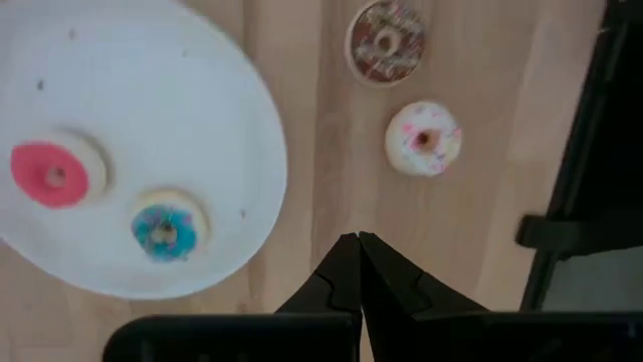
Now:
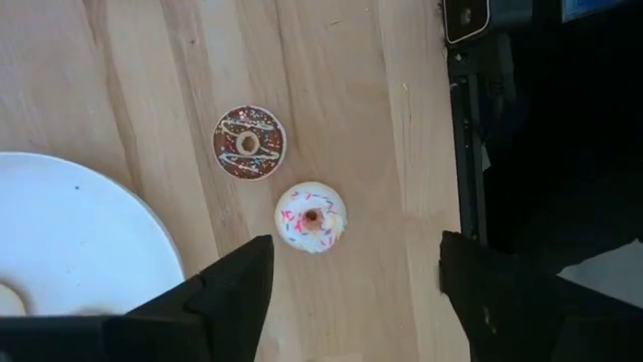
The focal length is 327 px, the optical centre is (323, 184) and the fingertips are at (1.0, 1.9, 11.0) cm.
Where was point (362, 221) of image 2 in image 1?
[466, 156]
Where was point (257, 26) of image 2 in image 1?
out of view
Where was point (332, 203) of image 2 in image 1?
[456, 127]
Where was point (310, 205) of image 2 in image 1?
[434, 124]
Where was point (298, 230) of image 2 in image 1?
[412, 148]
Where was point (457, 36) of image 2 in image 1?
out of view
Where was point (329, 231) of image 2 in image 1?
[442, 156]
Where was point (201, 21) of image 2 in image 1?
out of view
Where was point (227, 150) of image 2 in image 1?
[366, 44]
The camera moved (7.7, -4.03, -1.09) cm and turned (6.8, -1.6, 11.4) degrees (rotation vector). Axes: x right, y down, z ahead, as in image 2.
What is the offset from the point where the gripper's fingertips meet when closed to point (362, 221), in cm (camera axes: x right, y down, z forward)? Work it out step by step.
In image 1: (466, 156)
Lens distortion: small
With the camera's turn undone = (466, 156) rotated by (-6.8, 1.6, -11.4) degrees = (471, 166)
Disparity in x = 471 − 362 = 109 px
Pixels from centre = 471 − 323 = 148 px
Depth = (focal length × move right − pixels from centre × move ahead) ÷ disparity = (327 × 7.7 − 148 × (-1.09)) ÷ 109 = (2517.9 − (-161.32)) ÷ 109 = 2679.22 ÷ 109 = 24.6 cm
Right of the camera = (x − centre x) × depth ÷ focal length = (362 − 323) × 24.6 ÷ 327 = 2.9 cm
Down from the camera = (y − centre y) × depth ÷ focal length = (221 − 184) × 24.6 ÷ 327 = 2.8 cm
Offset = (right, down, depth) − fingertips = (2.9, 2.8, 24.6) − (1.0, 1.9, 11.0) = (1.9, 0.9, 13.6) cm
Is that point where the fingertips would close? no
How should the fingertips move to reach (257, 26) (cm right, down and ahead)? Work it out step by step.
In image 1: out of view, so can't triangulate
Estimated depth ≈ 21.1 cm
Right of the camera = (x − centre x) × depth ÷ focal length = (257 − 323) × 21.1 ÷ 327 = -4.3 cm
Down from the camera = (y − centre y) × depth ÷ focal length = (26 − 184) × 21.1 ÷ 327 = -10.2 cm
Offset = (right, down, depth) − fingertips = (-4.3, -10.2, 21.1) − (1.0, 1.9, 11.0) = (-5.3, -12.1, 10.1) cm
Is that point where the fingertips would close? no
